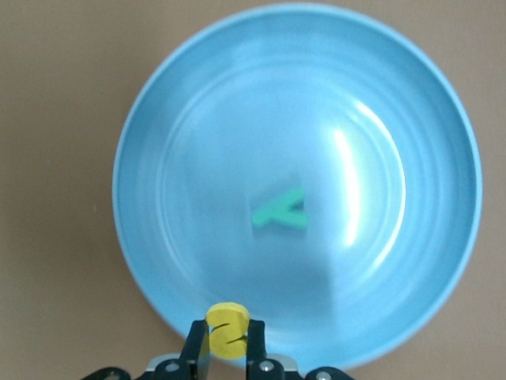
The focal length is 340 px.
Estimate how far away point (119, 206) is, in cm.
19.8
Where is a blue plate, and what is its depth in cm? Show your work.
Pixel: (401, 113)
Opposite edges: (123, 130), (475, 236)
Span in pixels = √((475 - 123)² + (236 - 130)²) = 368 px
Physical span ≈ 19.5 cm
Distance = focal length · physical span / span in pixels = 340 · 19.5 / 368 = 18.0 cm
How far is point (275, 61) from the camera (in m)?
0.191
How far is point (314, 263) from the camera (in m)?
0.200
